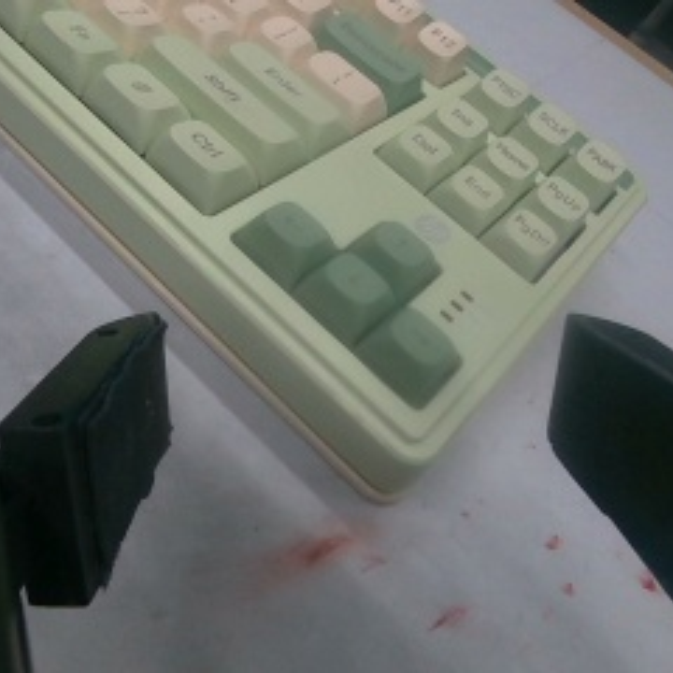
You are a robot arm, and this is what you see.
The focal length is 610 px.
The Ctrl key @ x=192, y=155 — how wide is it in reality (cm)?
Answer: 2.2
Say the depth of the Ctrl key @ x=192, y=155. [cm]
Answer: 14.1
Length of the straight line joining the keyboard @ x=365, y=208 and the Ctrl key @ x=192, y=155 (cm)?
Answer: 4.6
